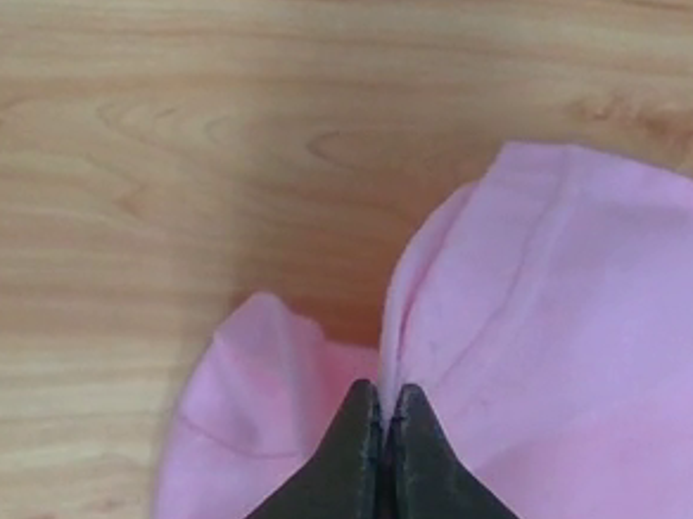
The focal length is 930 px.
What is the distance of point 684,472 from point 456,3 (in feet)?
0.547

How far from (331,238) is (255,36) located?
0.218 ft

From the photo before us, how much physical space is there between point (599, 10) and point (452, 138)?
6.6 centimetres

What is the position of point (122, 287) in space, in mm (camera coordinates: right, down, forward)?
(-67, 9, 281)

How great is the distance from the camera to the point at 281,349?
277mm

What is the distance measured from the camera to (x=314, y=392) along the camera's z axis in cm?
27.4

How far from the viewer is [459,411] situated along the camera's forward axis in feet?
0.890

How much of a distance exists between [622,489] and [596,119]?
119mm

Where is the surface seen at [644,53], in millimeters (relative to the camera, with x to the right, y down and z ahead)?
(98, -68, 302)

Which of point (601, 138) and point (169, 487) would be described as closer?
point (169, 487)

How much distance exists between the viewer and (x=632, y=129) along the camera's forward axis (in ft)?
0.984

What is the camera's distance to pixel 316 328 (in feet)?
0.934

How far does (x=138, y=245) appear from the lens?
0.282 meters

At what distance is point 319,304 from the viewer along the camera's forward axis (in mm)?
286

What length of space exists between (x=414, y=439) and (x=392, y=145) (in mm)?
180

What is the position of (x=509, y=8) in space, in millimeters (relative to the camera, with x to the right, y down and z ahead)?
(52, -81, 298)

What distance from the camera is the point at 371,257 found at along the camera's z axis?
0.289 meters

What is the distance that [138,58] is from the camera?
0.937 ft

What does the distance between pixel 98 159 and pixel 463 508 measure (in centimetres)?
21.2
